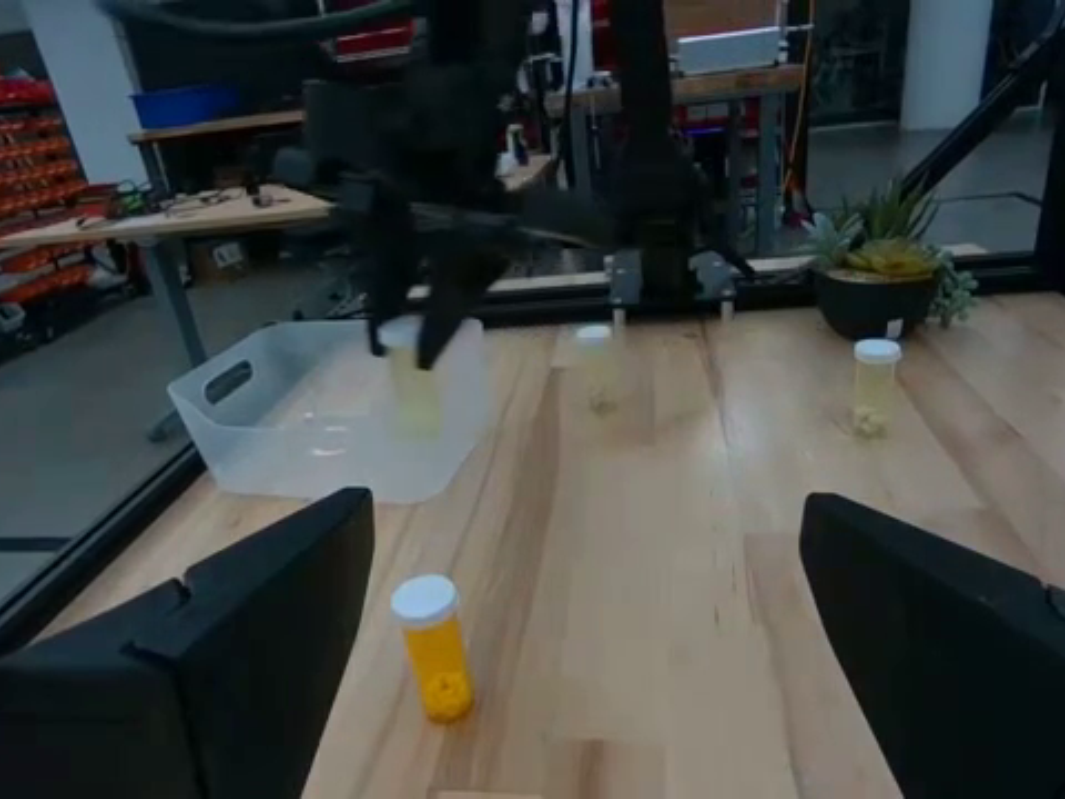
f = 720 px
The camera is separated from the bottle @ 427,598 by 29 cm.
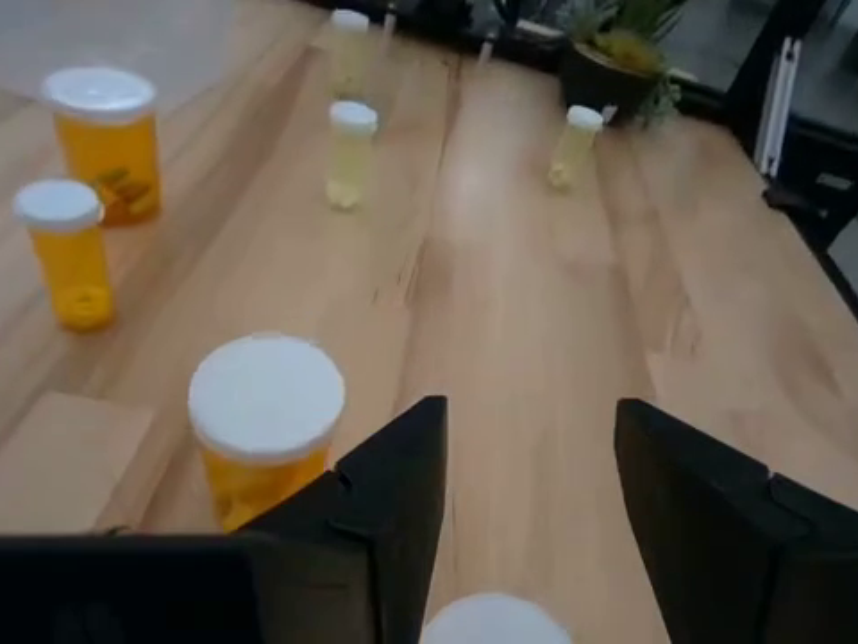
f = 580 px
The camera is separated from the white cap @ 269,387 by 17 cm.
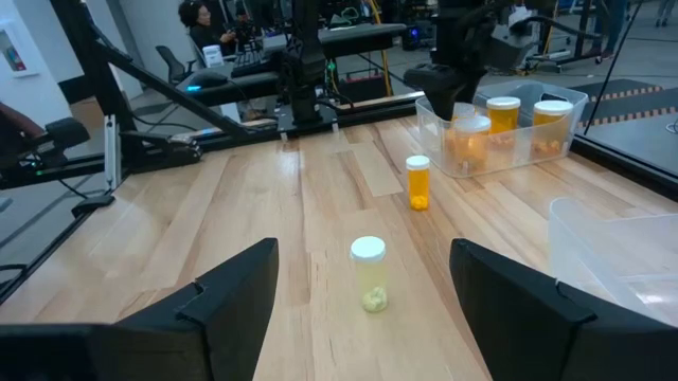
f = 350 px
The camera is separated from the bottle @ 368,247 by 27 cm.
